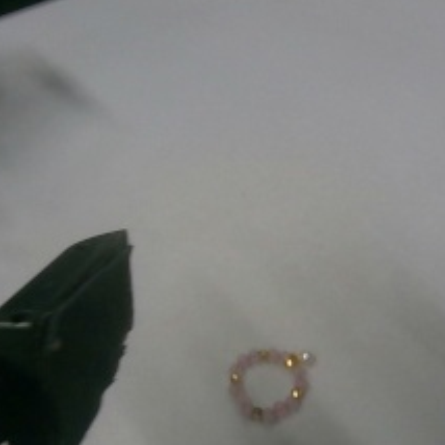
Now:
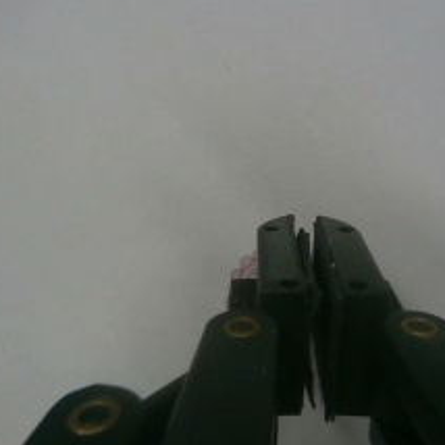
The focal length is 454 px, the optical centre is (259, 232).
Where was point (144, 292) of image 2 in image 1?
[179, 362]
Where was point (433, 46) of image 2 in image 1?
[400, 165]
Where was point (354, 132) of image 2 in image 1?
[339, 234]
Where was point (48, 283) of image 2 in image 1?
hidden
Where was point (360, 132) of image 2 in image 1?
[344, 233]
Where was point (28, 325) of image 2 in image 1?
hidden
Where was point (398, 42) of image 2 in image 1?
[372, 164]
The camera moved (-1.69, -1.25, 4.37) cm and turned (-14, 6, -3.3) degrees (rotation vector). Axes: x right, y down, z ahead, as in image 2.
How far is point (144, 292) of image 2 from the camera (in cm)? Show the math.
Match in image 1: (179, 362)
Lens distortion: small
Without the rotation = (179, 362) rotated by (14, -6, 3.3) degrees = (129, 243)
Parallax in y = 243 − 292 = -49 px
Pixels from centre = 243 − 232 = 11 px
Depth = (focal length × move down − pixels from centre × move ahead) / parallax = (454 × (-1.25) − 11 × 4.37) / (-49) = (-567.5 − 48.07) / (-49) = -615.57 / (-49) = 12.6 cm
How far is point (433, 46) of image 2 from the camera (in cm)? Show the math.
Match in image 1: (400, 165)
Lens distortion: small
Without the rotation = (400, 165) rotated by (14, -6, 3.3) degrees = (364, 56)
Parallax in x = 364 − 433 = -69 px
Pixels from centre = 364 − 259 = 105 px
Depth = (focal length × move right − pixels from centre × move ahead) / parallax = (454 × (-1.69) − 105 × 4.37) / (-69) = (-767.26 − 458.85) / (-69) = -1226.11 / (-69) = 17.8 cm
